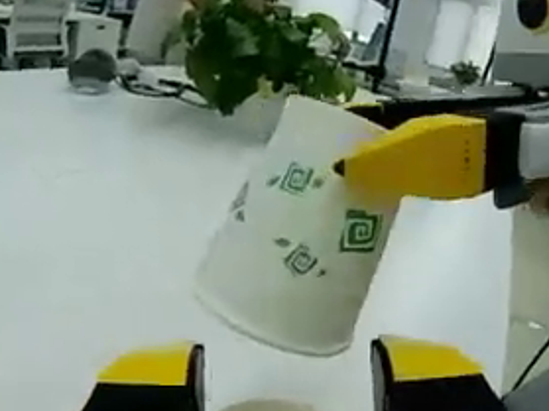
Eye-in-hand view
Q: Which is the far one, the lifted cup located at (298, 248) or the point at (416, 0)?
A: The point at (416, 0)
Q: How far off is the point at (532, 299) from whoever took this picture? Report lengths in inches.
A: About 78.6 inches
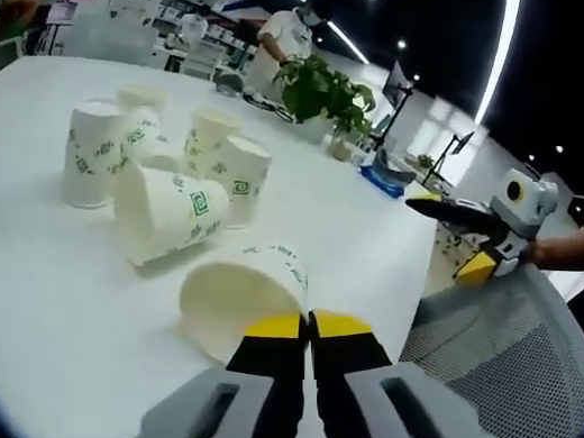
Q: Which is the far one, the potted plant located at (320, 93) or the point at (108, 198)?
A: The potted plant located at (320, 93)
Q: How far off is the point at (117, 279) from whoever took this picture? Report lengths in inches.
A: About 5.3 inches
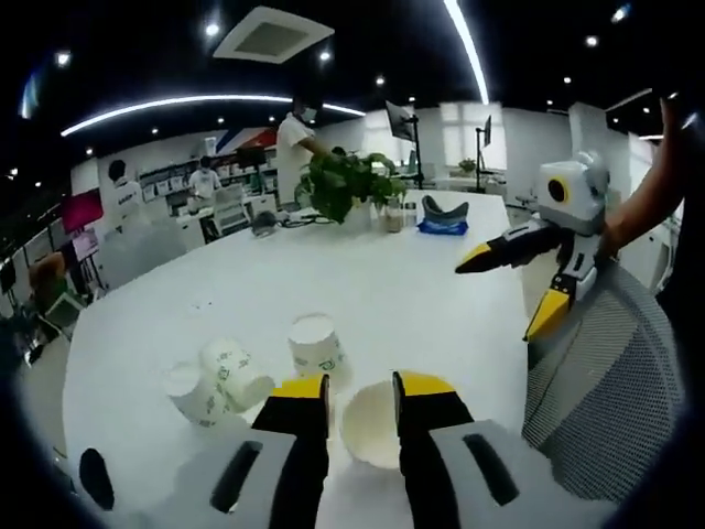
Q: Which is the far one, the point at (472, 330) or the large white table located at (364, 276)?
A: The large white table located at (364, 276)
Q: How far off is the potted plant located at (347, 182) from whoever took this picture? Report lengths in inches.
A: About 28.4 inches
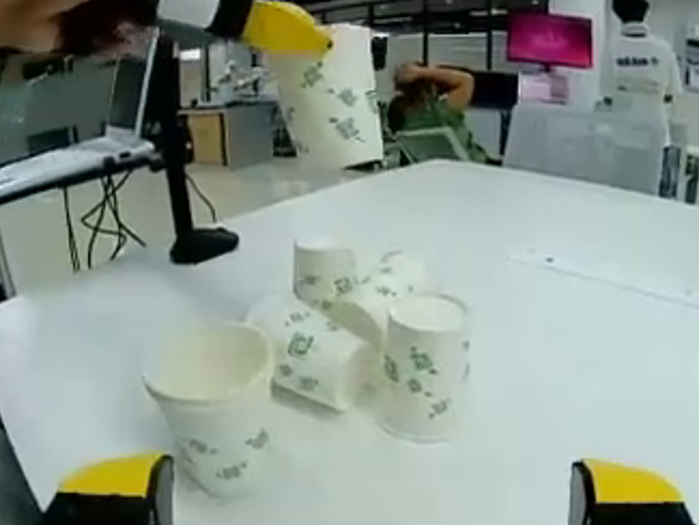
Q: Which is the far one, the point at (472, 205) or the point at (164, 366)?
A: The point at (472, 205)
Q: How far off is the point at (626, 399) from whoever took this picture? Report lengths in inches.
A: About 12.1 inches
